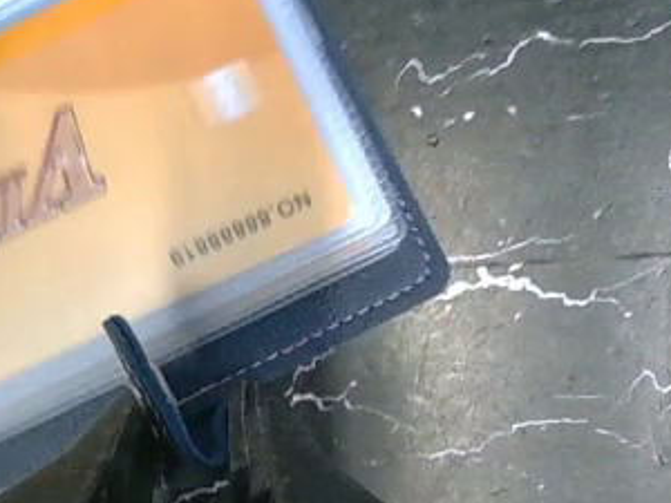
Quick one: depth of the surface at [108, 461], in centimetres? Roughly 9.9 centimetres
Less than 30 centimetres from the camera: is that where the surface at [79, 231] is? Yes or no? Yes
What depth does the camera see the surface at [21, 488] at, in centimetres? Roughly 9.0 centimetres
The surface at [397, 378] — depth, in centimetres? Roughly 16.4 centimetres
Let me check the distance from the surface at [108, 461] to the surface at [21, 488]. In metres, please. Roughly 0.012 metres
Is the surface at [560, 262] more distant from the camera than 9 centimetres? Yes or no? Yes
